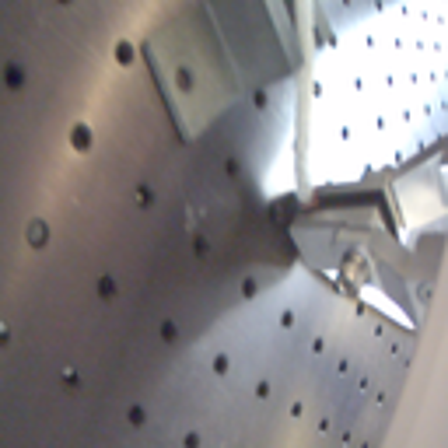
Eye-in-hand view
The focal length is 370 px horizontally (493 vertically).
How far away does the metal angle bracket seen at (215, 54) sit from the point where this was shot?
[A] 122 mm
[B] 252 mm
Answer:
[A]
